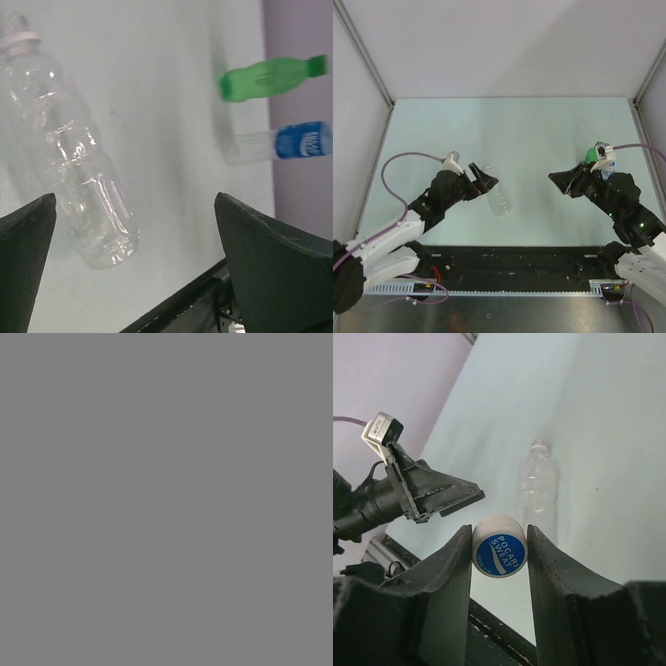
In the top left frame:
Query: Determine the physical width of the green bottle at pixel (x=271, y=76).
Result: 5.8 cm.
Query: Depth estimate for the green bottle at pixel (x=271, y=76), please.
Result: 43.1 cm.
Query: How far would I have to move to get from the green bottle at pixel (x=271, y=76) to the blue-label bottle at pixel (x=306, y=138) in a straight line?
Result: 11.3 cm.
